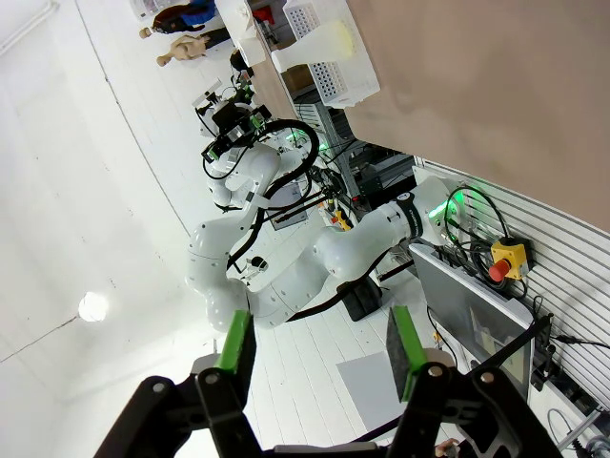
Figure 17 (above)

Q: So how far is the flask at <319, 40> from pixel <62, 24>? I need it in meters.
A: I get 4.35 metres.
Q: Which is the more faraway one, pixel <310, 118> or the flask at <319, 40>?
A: Probably pixel <310, 118>.
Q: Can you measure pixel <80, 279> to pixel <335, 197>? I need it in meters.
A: About 4.03 metres apart.
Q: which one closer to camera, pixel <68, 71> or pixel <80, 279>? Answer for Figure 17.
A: Pixel <68, 71>, it seems.
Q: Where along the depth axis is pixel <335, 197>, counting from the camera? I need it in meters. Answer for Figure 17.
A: Roughly 2.15 metres.
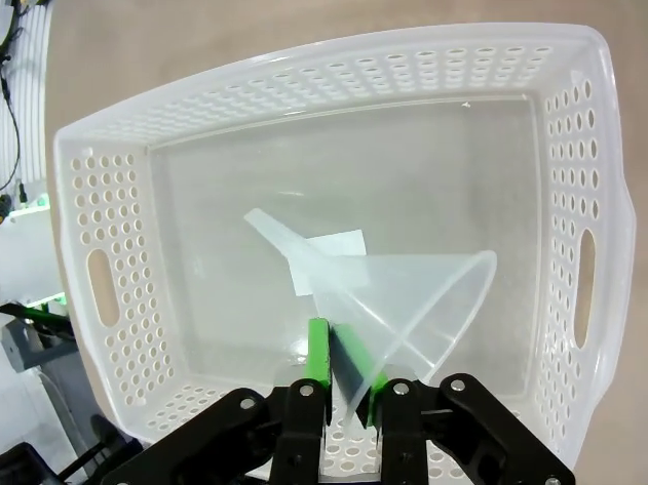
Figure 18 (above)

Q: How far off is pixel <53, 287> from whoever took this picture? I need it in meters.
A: That's 0.46 metres.
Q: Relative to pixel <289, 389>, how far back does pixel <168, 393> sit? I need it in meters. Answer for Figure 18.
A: 0.15 metres, approximately.
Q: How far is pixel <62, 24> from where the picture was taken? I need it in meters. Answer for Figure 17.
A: Pixel <62, 24> sits about 2.90 metres away.
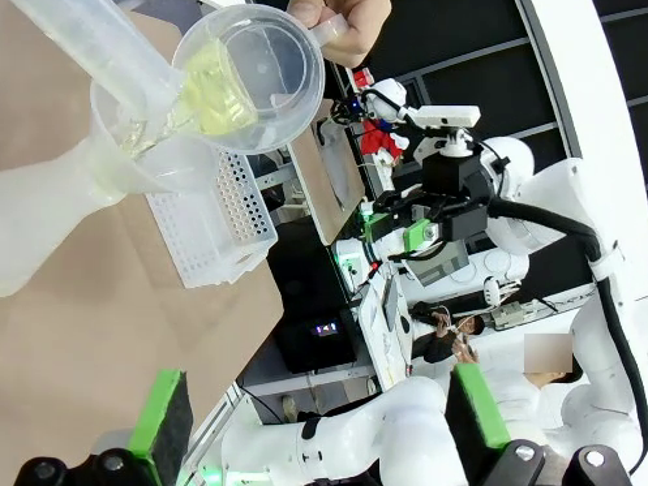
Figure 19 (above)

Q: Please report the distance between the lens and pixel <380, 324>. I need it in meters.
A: Close to 2.04 metres.
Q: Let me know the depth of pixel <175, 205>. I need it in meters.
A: The depth is 0.62 metres.
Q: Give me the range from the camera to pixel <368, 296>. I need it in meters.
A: Roughly 1.97 metres from the viewpoint.
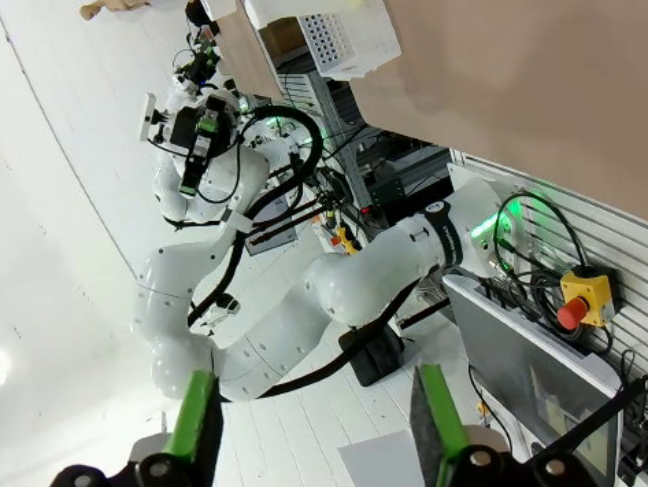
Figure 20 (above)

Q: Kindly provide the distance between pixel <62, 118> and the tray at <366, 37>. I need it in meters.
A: It's about 3.86 metres.
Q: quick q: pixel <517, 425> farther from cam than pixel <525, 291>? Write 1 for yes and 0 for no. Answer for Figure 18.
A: 0
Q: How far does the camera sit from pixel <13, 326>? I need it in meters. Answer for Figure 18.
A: 1.23 metres or so.
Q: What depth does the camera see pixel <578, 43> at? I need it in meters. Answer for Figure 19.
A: 3.83 metres, roughly.
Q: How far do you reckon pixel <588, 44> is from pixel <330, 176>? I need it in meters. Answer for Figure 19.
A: 3.50 metres
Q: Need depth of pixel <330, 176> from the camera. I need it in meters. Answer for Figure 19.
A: Depth: 2.05 metres.
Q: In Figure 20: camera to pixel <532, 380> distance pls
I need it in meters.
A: The camera is 0.96 metres from pixel <532, 380>.
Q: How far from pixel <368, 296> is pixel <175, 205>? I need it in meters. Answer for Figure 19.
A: Estimated: 1.44 metres.
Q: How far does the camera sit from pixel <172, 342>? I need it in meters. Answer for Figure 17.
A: It's about 3.87 metres away.
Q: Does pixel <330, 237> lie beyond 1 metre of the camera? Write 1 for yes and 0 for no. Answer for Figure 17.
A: 0
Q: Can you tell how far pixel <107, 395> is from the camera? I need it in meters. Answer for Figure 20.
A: Looks like 3.93 metres.
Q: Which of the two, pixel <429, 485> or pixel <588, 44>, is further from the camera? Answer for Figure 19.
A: Pixel <588, 44> is the farther one.
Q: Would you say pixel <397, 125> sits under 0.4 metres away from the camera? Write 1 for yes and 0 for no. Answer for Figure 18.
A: 1
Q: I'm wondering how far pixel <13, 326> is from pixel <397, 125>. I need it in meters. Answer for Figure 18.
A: Around 1.84 metres.
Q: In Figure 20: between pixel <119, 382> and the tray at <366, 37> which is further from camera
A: Pixel <119, 382>, by depth.
